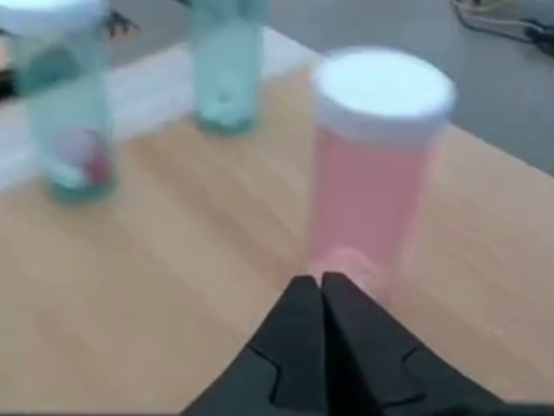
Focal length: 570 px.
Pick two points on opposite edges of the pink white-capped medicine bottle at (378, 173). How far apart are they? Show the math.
Actual size ≈ 2.4 cm
Edges: (315, 153), (423, 188)
Size in pixels = √((423 - 315)² + (188 - 153)²) = 114 px
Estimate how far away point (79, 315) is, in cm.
13.8
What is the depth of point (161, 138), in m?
0.195
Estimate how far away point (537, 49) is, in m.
2.423
